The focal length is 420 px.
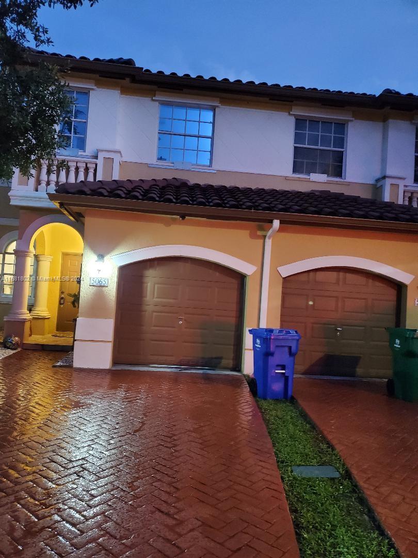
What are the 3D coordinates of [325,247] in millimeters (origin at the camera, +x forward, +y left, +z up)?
(9266, -2564, 685)

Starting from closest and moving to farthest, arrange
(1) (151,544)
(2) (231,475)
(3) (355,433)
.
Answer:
1. (1) (151,544)
2. (2) (231,475)
3. (3) (355,433)

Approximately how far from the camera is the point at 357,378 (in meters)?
9.37

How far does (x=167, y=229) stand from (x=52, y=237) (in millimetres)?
5711

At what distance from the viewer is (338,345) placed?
9406mm

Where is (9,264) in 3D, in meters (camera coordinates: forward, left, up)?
(13.11, 6.19, 0.44)

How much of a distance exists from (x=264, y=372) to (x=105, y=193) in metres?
4.62

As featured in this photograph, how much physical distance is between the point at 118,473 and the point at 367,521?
2367 millimetres

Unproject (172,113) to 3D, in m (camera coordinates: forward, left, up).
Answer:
(11.90, 1.04, 4.65)

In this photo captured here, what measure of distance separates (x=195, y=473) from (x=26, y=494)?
161 cm

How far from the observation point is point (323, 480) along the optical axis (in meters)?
4.51

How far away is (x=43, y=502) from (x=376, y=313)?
7.95 metres

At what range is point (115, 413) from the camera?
237 inches

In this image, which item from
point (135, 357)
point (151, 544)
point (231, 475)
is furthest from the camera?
point (135, 357)

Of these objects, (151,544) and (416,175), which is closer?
(151,544)

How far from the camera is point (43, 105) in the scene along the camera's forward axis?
582 cm

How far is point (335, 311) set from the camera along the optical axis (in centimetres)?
944

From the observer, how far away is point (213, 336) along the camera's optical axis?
30.4 feet

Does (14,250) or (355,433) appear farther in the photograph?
(14,250)

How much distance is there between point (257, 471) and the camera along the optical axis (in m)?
4.48

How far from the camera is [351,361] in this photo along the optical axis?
30.9ft

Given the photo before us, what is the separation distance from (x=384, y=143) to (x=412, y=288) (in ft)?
16.5

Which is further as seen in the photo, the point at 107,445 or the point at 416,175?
the point at 416,175
